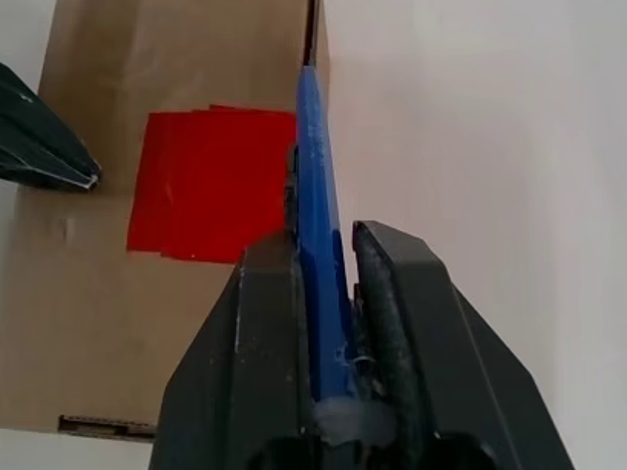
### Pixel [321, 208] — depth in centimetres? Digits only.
9.1

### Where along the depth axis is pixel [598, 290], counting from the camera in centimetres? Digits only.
21.9

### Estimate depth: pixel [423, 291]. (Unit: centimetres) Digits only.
7.1

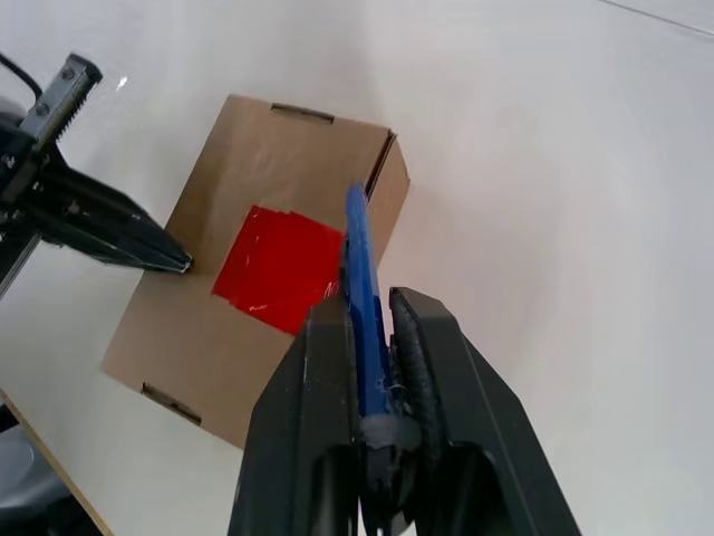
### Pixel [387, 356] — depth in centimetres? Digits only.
7.7

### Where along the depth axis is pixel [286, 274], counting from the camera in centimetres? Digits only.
16.1

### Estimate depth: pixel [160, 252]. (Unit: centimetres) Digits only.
17.1

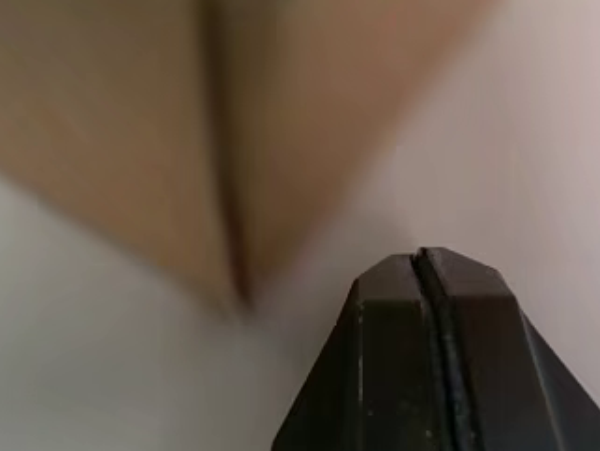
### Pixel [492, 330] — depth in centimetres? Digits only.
6.8

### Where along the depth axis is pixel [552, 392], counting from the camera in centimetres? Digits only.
6.3

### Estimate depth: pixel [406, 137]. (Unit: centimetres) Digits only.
11.0

